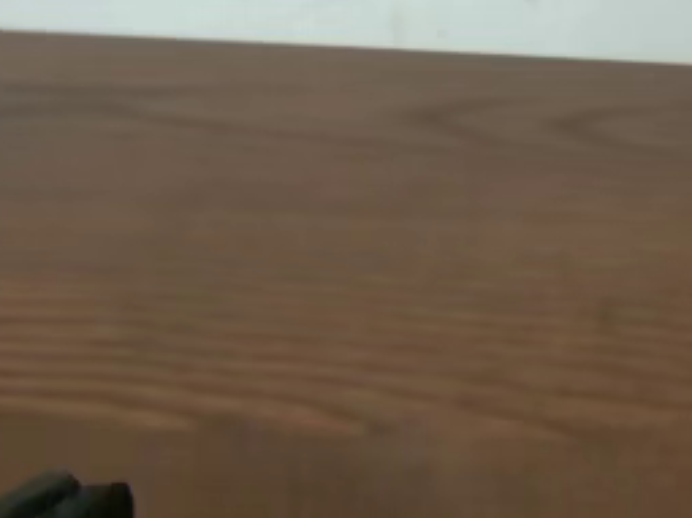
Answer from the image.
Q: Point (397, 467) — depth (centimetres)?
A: Around 31 centimetres.
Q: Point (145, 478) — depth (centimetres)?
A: Around 32 centimetres.
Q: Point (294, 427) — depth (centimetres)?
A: Around 33 centimetres.
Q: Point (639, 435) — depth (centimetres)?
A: Around 32 centimetres.
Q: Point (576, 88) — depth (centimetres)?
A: Around 56 centimetres.
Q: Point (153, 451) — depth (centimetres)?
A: Around 33 centimetres.
